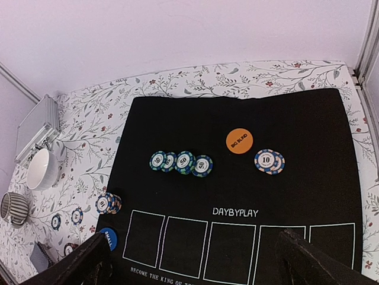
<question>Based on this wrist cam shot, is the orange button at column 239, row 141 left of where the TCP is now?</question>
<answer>no</answer>
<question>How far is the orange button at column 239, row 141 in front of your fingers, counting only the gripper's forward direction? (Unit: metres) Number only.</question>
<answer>0.254</answer>
